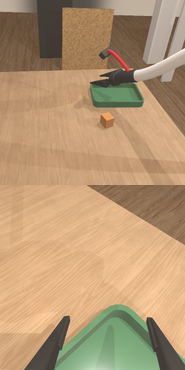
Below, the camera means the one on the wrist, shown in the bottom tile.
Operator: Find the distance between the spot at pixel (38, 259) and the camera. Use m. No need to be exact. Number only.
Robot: 0.25
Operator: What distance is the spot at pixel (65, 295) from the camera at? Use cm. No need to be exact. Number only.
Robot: 22
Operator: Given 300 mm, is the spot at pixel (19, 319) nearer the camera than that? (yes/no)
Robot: yes
